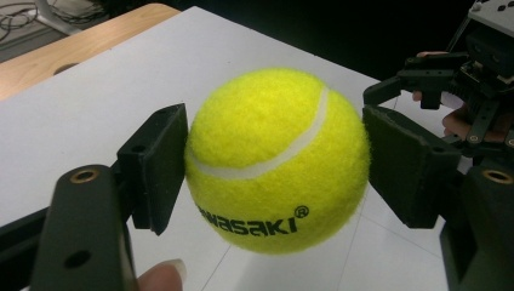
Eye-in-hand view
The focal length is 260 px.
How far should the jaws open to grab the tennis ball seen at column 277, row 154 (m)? 0.055
